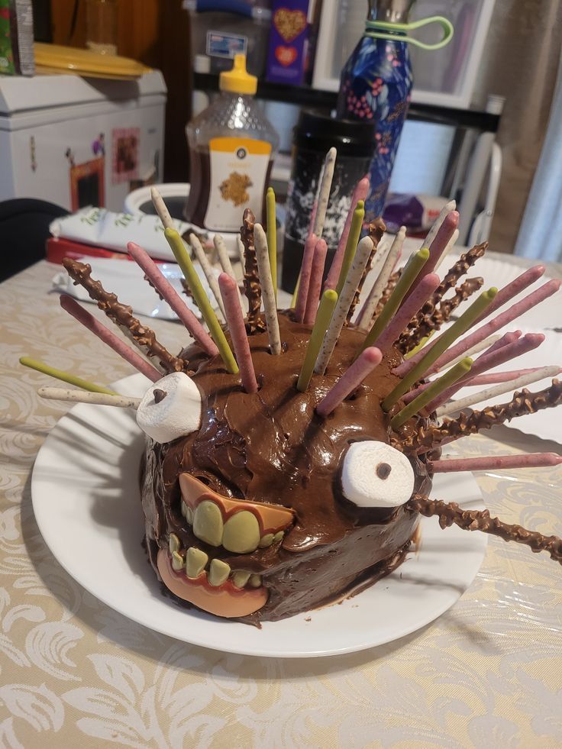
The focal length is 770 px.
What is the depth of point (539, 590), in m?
0.489
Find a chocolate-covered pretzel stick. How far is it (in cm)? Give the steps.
Position in the image: (124, 318)
Opposite edges: (64, 259), (186, 370)
Apparent span = sqrt((186 - 64)^2 + (370 - 259)^2) = 165 px
Real span: about 9.3 cm
Distance from the camera = focal length * real span / apparent span = 770 * 9.3 / 165 = 43.4 cm
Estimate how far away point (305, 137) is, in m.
0.763
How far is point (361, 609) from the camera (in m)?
0.425
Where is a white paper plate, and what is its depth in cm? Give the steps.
Position in the image: (132, 589)
Opposite edges: (34, 497), (444, 610)
Apparent span = sqrt((444 - 34)^2 + (610 - 497)^2) = 425 px
Real span: about 24.1 cm
Distance from the camera = focal length * real span / apparent span = 770 * 24.1 / 425 = 43.7 cm
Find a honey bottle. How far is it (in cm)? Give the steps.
Position in the image: (230, 155)
Opposite edges: (219, 230), (242, 54)
Apparent span = sqrt((242 - 219)^2 + (230 - 54)^2) = 177 px
Real span: about 20.0 cm
Distance from the camera = focal length * real span / apparent span = 770 * 20.0 / 177 = 87.0 cm
